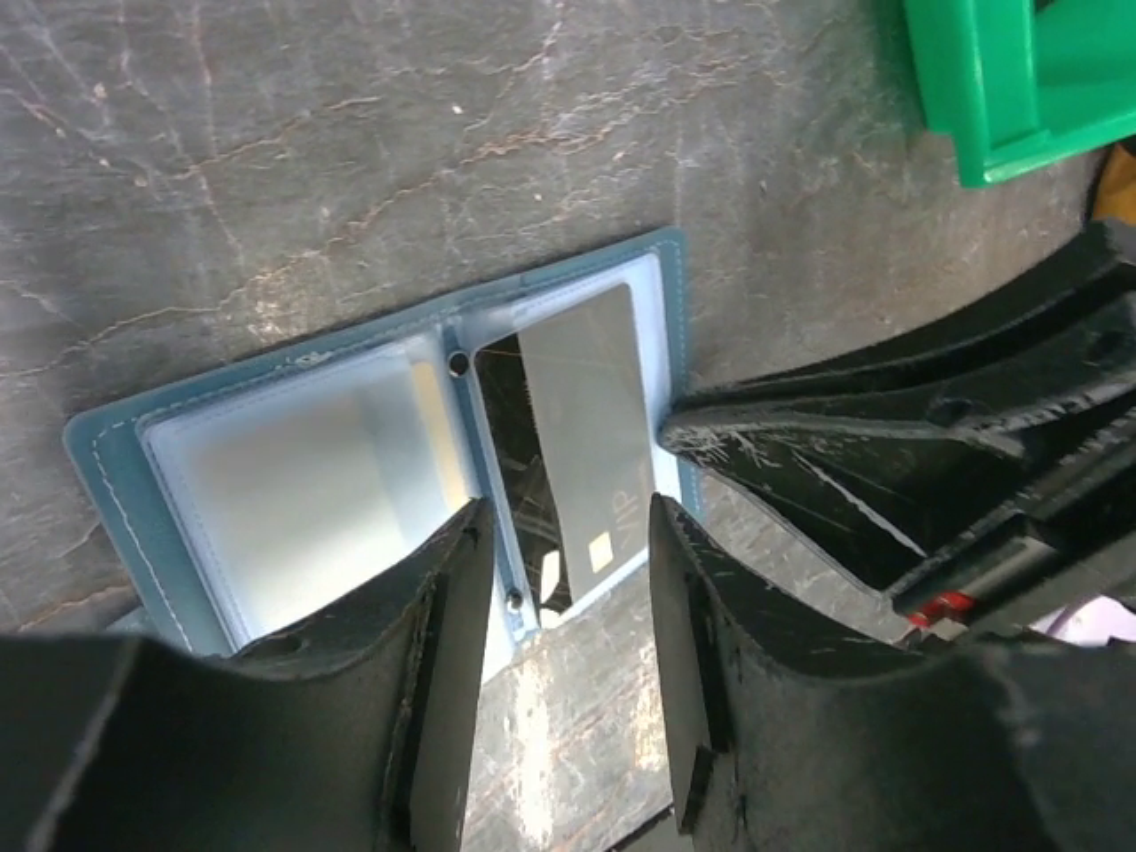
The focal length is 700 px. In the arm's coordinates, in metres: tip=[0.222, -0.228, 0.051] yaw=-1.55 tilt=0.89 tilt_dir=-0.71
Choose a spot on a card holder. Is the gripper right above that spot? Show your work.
Card holder: at (286, 481)
Where the gripper would land: (466, 472)
Error right in the picture ≈ -0.045 m
Error up in the picture ≈ 0.007 m
Picture right, in the arm's axes = (cos(yaw), sin(yaw)) = (cos(-1.55), sin(-1.55)) = (0.021, -1.000)
Picture up, in the arm's axes = (-sin(yaw), cos(yaw)) = (1.000, 0.021)
Move = error right × picture right + error up × picture up = -0.045 × (0.021, -1.000) + 0.007 × (1.000, 0.021) = (0.006, 0.045) m
Goal = tip + move = (0.222, -0.228) + (0.006, 0.045) = (0.228, -0.183) m
Distance to move = √(0.006² + 0.045²) = 0.045 m
Lined up (within 0.02 m)? 0.045 ≥ 0.02, so no
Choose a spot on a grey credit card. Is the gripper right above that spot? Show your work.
Grey credit card: at (590, 418)
Where the gripper would land: (466, 472)
Error right in the picture ≈ 0.035 m
Error up in the picture ≈ 0.010 m
Picture right, in the arm's axes = (cos(yaw), sin(yaw)) = (cos(-1.55), sin(-1.55)) = (0.021, -1.000)
Picture up, in the arm's axes = (-sin(yaw), cos(yaw)) = (1.000, 0.021)
Move = error right × picture right + error up × picture up = 0.035 × (0.021, -1.000) + 0.010 × (1.000, 0.021) = (0.011, -0.035) m
Goal = tip + move = (0.222, -0.228) + (0.011, -0.035) = (0.233, -0.263) m
Distance to move = √(0.011² + (-0.035)²) = 0.037 m
Lined up (within 0.02 m)? 0.037 ≥ 0.02, so no
